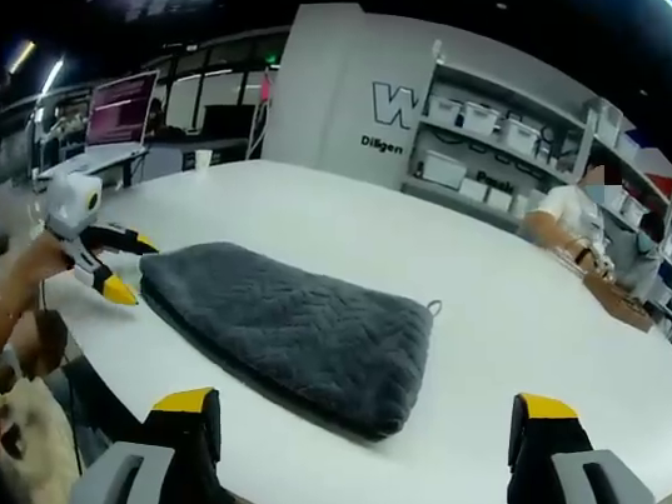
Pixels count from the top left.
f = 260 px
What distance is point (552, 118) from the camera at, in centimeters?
162.9 centimeters, roughly.
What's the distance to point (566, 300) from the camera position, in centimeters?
About 51.7 centimeters.
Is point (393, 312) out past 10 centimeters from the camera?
Yes
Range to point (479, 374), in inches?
The depth is 10.4 inches.
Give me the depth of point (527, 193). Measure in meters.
It's about 2.271 meters away.
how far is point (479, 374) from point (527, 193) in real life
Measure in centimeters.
It's about 286.6 centimeters.
